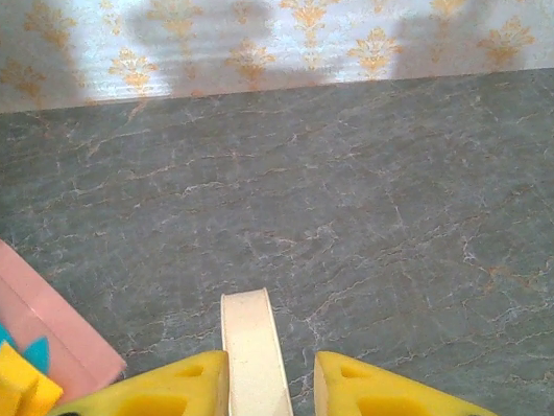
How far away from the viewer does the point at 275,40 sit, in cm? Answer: About 45.7 centimetres.
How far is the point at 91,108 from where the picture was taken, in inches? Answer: About 20.1 inches.
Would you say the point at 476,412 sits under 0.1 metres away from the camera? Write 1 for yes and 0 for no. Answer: 1
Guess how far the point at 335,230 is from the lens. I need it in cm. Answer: About 36.4 centimetres.
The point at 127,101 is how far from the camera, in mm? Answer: About 511 millimetres.
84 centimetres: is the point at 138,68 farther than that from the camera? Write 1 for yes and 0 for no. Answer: 0
